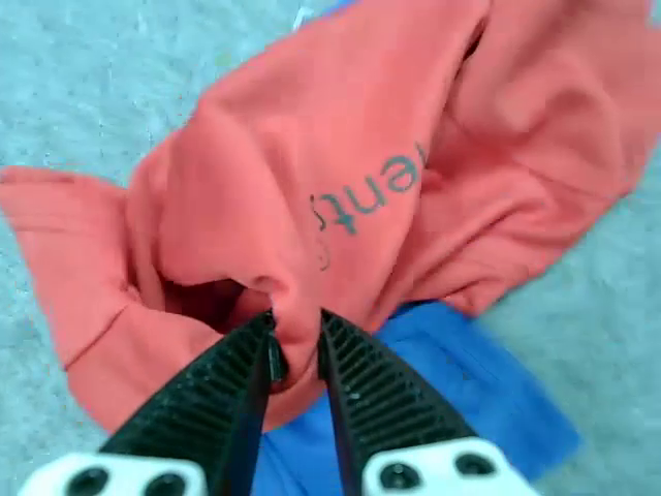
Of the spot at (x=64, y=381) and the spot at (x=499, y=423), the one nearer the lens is the spot at (x=499, y=423).
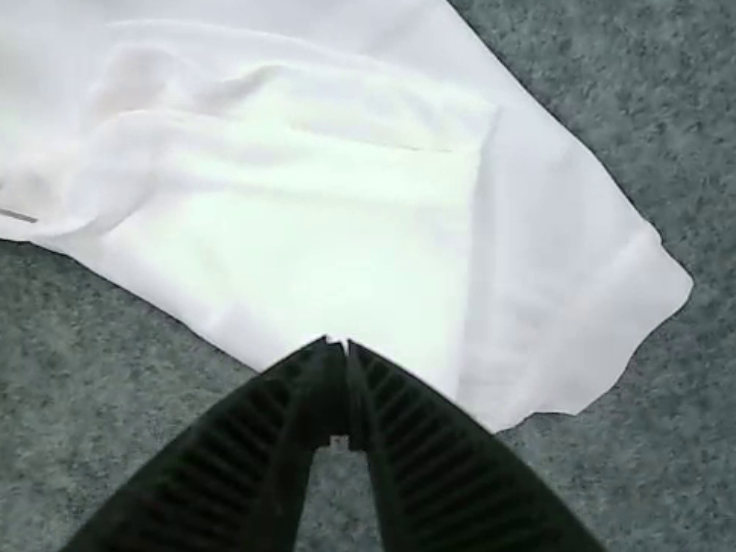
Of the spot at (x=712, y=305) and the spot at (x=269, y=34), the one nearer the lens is the spot at (x=269, y=34).
